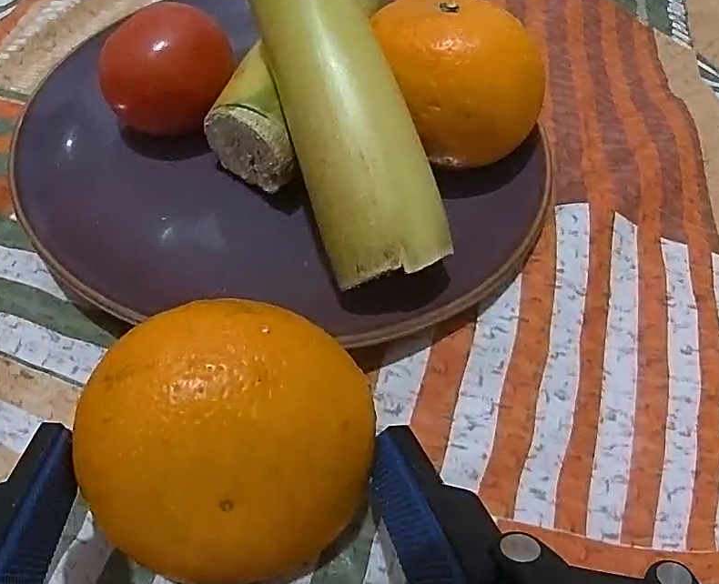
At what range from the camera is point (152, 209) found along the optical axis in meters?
0.18

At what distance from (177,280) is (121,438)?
73mm

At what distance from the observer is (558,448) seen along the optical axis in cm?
15.0

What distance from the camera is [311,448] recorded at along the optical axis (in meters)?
0.10

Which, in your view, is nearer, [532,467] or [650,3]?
[532,467]

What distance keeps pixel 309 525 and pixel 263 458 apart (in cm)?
1.9

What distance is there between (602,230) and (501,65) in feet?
0.22

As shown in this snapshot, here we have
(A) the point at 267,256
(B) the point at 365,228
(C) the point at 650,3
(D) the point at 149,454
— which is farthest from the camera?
(C) the point at 650,3

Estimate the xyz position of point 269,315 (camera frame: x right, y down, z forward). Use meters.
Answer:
(-0.017, 0.005, 0.109)

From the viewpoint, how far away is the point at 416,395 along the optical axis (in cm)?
15.1

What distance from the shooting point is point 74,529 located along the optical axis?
118 mm

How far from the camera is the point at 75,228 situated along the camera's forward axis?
159 mm

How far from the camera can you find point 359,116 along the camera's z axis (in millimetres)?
141

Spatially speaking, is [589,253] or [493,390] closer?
[493,390]

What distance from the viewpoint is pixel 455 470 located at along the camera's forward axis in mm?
142

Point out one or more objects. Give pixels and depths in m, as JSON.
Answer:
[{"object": "dark purple plate", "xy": [145, 223], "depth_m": 0.173}, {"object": "tomato", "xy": [166, 64], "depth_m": 0.167}]

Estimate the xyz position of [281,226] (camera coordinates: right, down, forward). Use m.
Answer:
(-0.024, -0.021, 0.177)

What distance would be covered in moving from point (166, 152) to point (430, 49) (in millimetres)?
100
